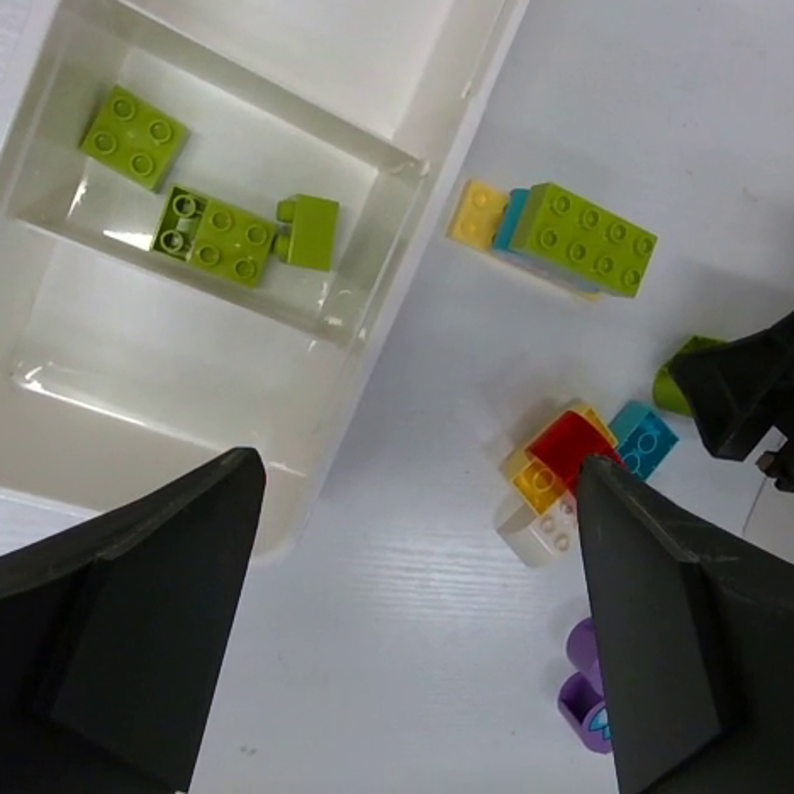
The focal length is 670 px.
In what sideways direction, relative to this photo, does the yellow brick at (480,209) have to be moved to line up with the gripper?
left
To put the lime green lego brick at (134,136) where the yellow brick at (480,209) is, should it go right or left in the photo?
right
